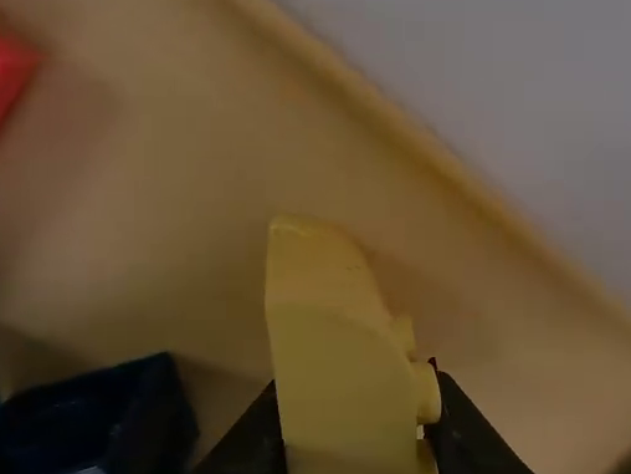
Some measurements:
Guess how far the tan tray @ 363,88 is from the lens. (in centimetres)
7.7 centimeters.
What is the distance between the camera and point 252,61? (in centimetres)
Point 252,61 sits about 8.2 centimeters away.
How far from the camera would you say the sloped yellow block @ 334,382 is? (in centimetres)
Depth: 7.1 centimeters.
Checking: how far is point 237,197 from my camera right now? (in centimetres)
Its depth is about 9.0 centimeters.
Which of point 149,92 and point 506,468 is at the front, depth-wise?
Point 506,468, I think.
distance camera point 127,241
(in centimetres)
9.1 centimeters or so.
